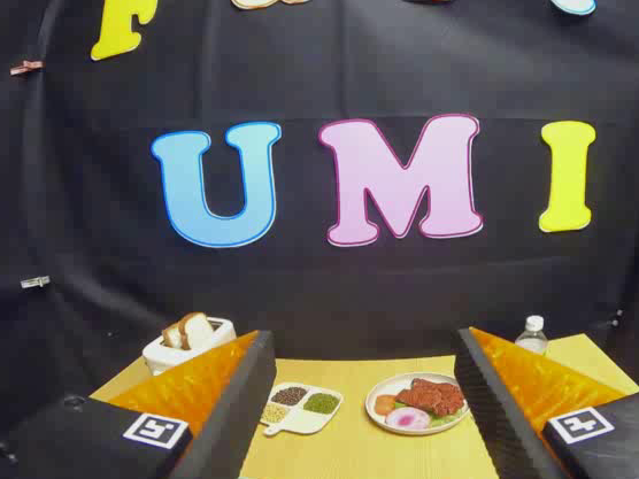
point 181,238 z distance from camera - 94.3 cm
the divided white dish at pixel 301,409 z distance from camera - 69.7 cm
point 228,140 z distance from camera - 86.0 cm
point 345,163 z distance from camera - 84.3 cm
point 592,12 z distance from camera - 64.9 cm
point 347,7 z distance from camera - 74.5 cm
